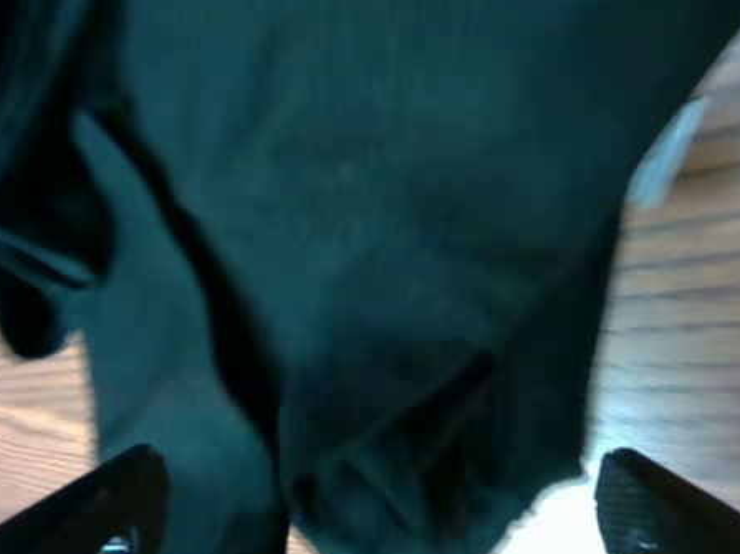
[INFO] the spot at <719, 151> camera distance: 0.124 m
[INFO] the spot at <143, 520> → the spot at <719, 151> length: 0.143 m
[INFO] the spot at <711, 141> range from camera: 0.124 m
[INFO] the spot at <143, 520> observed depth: 0.086 m
